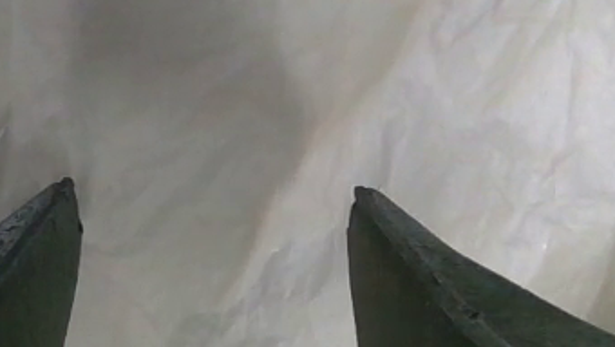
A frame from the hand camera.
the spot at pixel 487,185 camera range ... 190 millimetres
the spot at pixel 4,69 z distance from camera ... 140 millimetres
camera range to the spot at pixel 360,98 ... 171 millimetres
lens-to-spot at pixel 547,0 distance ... 180 millimetres
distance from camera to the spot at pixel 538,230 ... 198 millimetres
